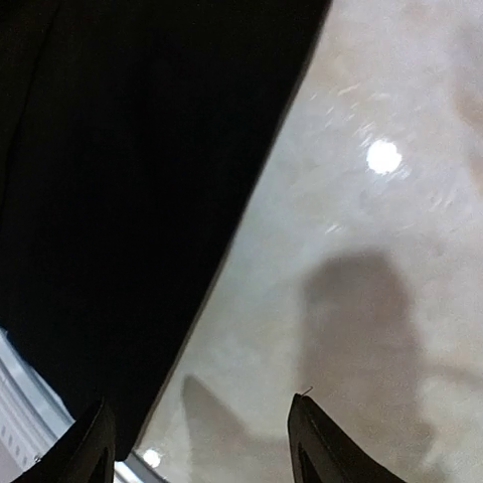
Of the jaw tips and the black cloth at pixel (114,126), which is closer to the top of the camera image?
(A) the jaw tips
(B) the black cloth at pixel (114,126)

(B) the black cloth at pixel (114,126)

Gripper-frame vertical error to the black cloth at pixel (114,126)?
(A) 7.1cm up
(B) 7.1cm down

(A) 7.1cm up

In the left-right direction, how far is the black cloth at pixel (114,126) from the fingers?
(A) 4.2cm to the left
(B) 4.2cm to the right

(A) 4.2cm to the left

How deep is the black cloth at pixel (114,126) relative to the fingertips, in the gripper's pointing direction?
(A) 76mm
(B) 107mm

(B) 107mm

